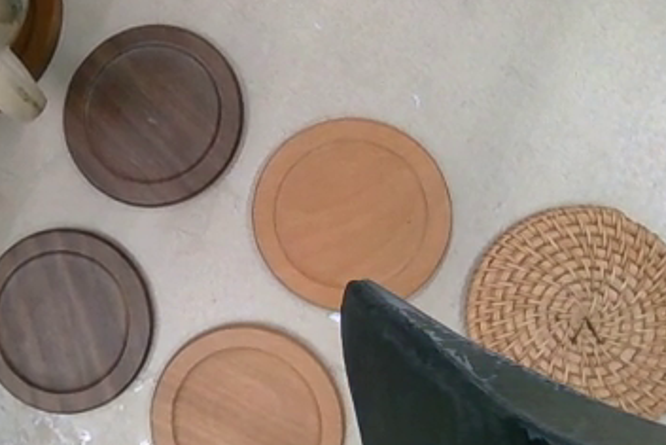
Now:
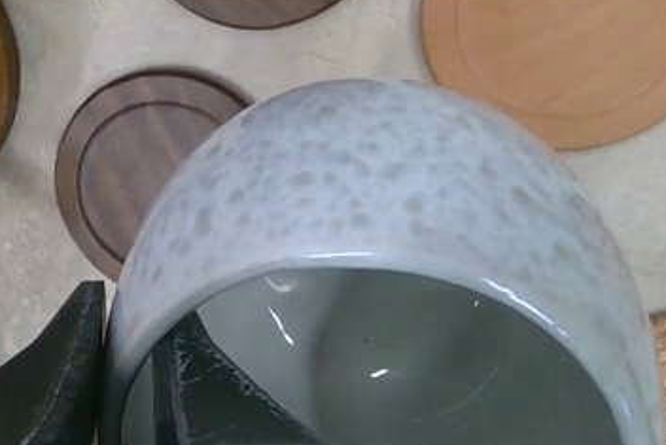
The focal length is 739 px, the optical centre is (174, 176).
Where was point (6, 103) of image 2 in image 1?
out of view
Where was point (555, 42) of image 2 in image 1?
[340, 235]
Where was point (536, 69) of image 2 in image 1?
[327, 252]
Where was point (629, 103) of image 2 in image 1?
[388, 281]
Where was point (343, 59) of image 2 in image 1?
[200, 234]
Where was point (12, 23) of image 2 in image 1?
out of view
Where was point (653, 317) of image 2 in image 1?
out of view
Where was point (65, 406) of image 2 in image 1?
on the gripper
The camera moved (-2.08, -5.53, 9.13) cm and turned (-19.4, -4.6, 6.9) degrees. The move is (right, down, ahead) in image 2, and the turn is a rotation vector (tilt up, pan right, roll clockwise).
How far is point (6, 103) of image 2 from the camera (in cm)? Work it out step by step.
In image 1: out of view, so can't triangulate
Depth by eye ≈ 27.8 cm
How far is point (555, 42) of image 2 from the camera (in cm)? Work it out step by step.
In image 1: (340, 235)
Lens distortion: small
With the camera's turn undone = (340, 235) rotated by (19.4, 4.6, -6.9) degrees = (402, -47)
Disparity in x = 402 - 555 = -153 px
Pixels from centre = 402 - 174 = 228 px
Depth = (focal length * move right - pixels from centre * move ahead) / disparity = (739 * (-2.08) - 228 * 9.13) / (-153) = (-1537.12 - 2081.64) / (-153) = -3618.76 / (-153) = 23.7 cm
